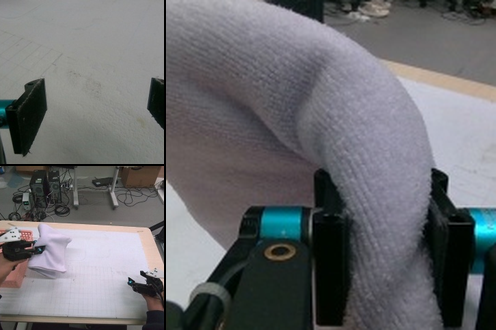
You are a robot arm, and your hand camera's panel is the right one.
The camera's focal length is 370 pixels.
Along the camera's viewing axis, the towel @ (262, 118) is 94 mm out.
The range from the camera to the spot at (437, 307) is 78 mm.
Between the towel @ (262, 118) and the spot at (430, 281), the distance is 56 mm.
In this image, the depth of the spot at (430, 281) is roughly 80 mm.
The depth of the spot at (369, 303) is 77 mm.
